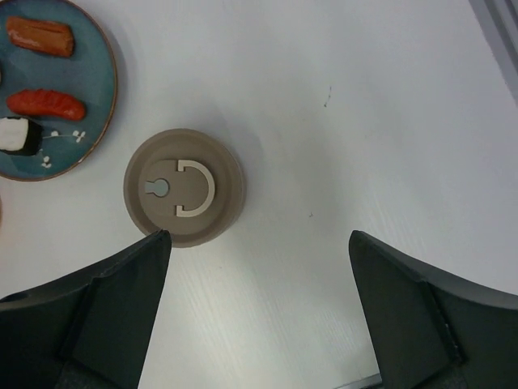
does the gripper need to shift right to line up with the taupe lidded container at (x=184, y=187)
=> nope
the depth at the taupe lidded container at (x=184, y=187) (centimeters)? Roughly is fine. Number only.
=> 30
